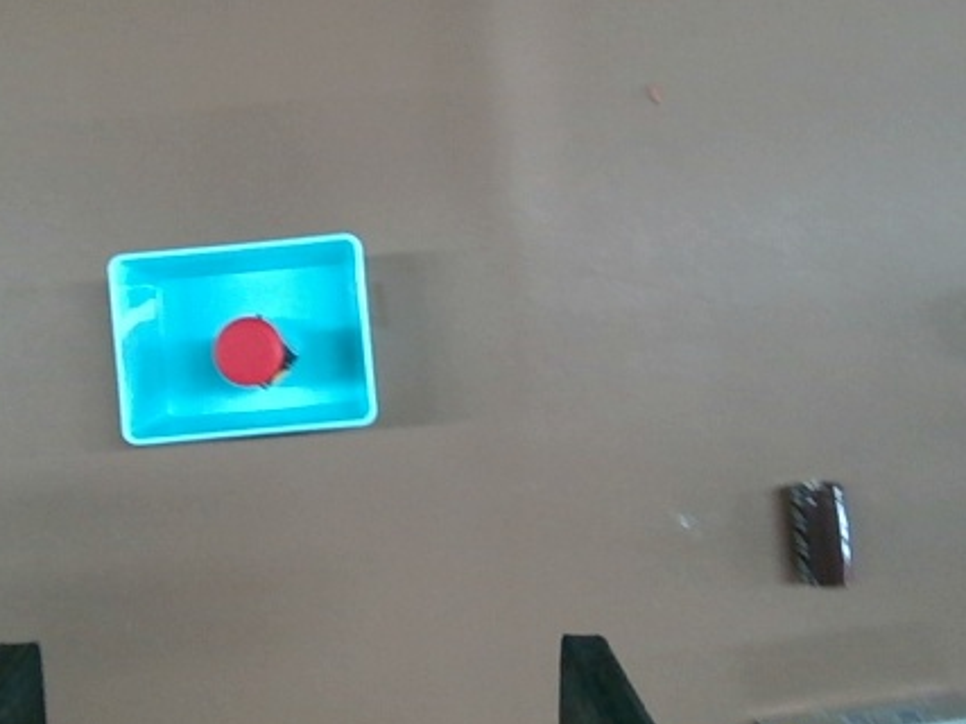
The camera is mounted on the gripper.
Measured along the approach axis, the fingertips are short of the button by 326 millimeters.
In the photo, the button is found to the left of the gripper.
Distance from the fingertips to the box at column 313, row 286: 413 millimeters.
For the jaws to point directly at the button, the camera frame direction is up.
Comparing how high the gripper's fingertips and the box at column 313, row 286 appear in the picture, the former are lower.
